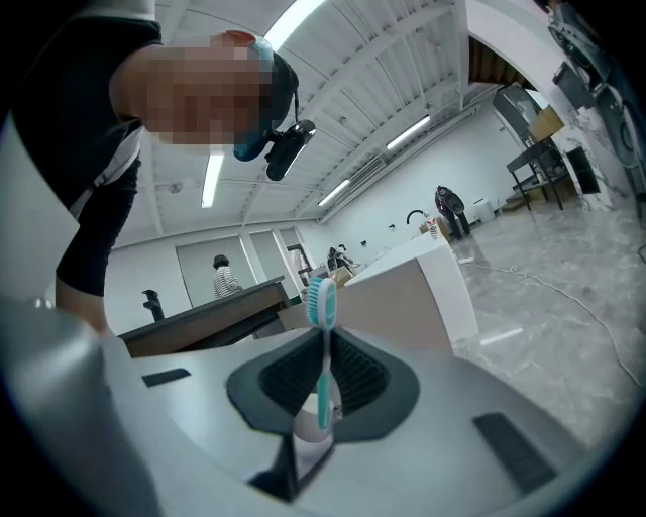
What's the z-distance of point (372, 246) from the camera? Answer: 5.023 meters
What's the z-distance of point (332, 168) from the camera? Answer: 3.485 meters
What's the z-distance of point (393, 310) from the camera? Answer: 0.224 meters
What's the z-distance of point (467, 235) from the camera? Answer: 2.621 meters
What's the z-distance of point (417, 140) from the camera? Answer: 3.289 meters
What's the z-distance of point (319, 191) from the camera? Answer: 3.820 meters
